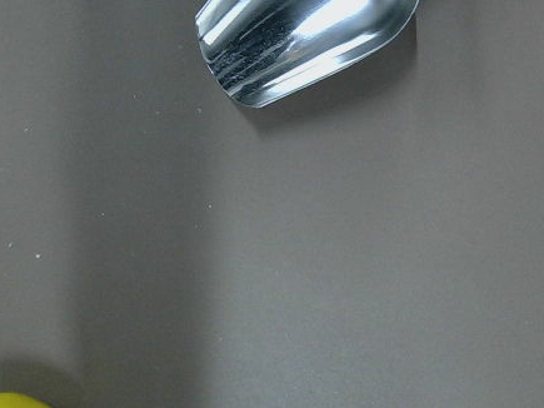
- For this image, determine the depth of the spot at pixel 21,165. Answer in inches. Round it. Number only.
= 15
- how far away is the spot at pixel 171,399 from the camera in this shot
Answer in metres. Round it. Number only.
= 0.39
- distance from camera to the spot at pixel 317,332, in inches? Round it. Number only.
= 15
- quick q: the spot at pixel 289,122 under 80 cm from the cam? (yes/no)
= yes
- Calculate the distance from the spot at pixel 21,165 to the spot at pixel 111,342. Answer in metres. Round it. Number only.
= 0.13
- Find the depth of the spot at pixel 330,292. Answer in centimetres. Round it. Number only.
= 38
